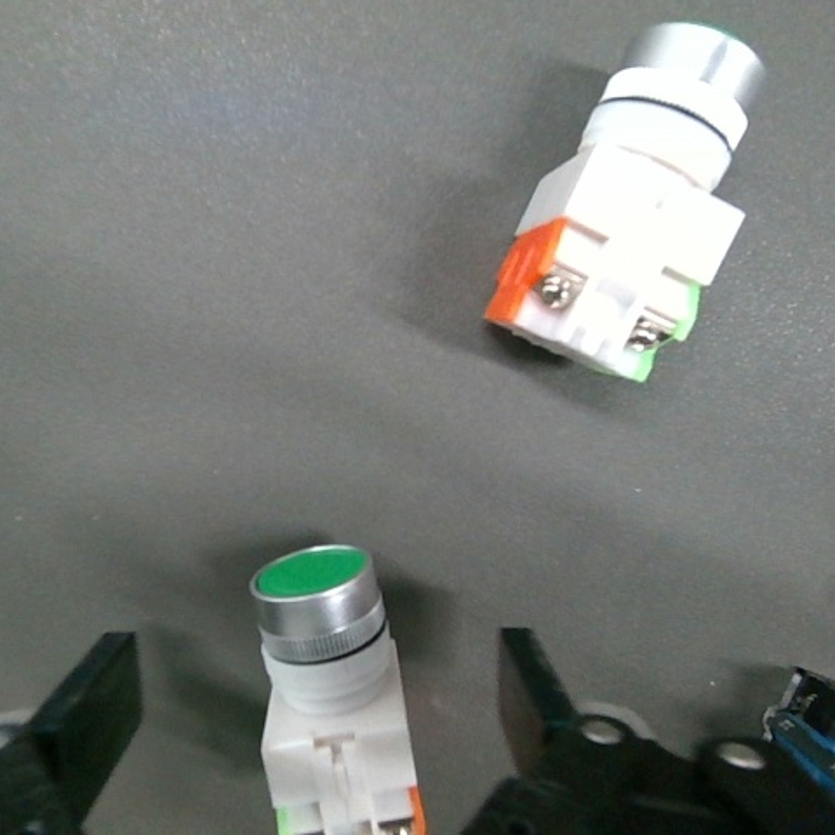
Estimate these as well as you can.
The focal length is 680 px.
1. Tell me the distance from the viewpoint to the green button at pixel <317, 569>. Give it in mm. A rough figure will do. Don't use digits.
one hundred forty-six millimetres
2. In the camera on the hand, the green button at pixel <317, 569> is how much up or down from the gripper center line? Give it in mm. A rough figure will do. Don't use digits.
thirty-two millimetres up
